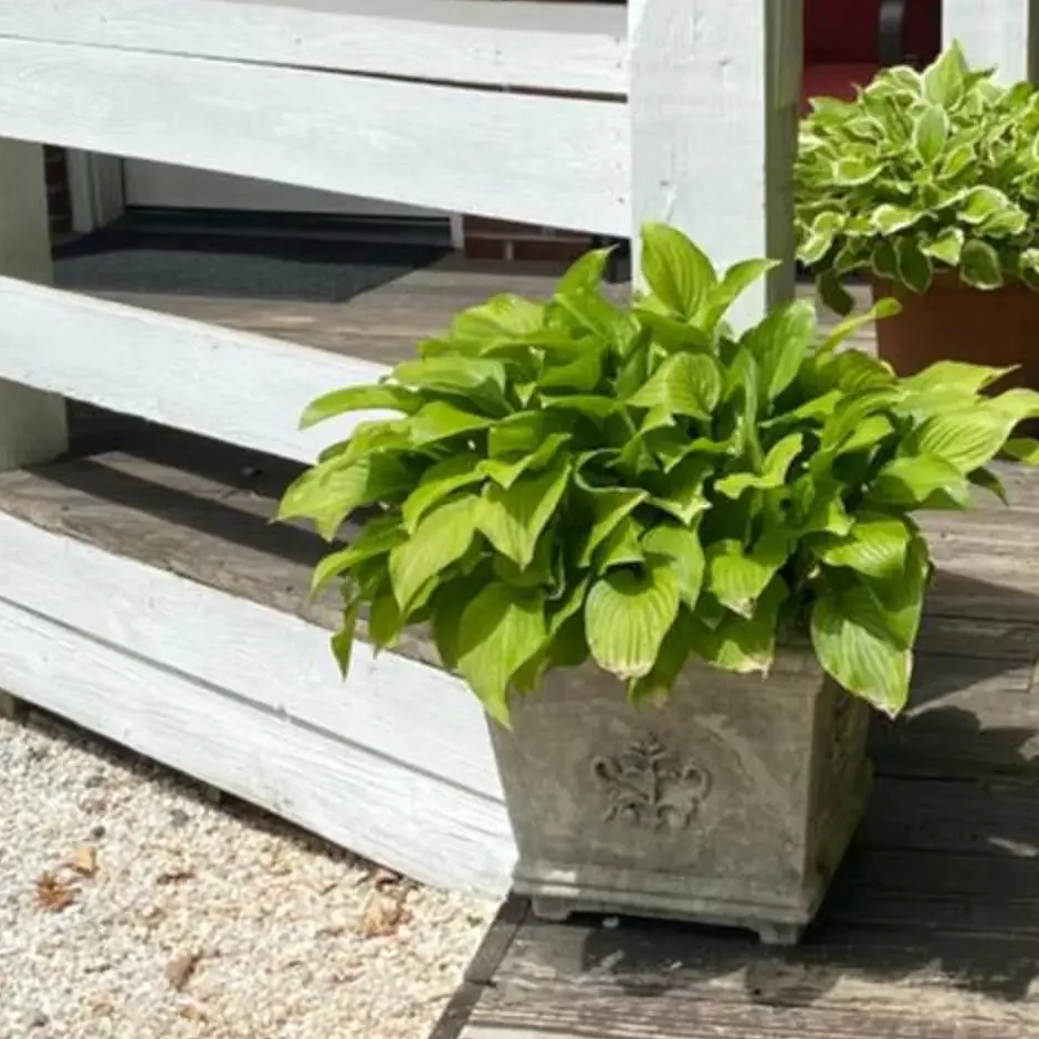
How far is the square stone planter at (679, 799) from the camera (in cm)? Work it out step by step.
Edges: (495, 771), (870, 771)
Physical size ≈ 36.4 cm
Size in pixels = 870 - 495 = 375 px
Focal length ≈ 2580 px
Distance from the camera = focal length · physical size / size in pixels = 2580 · 36.4 / 375 = 250.4 cm
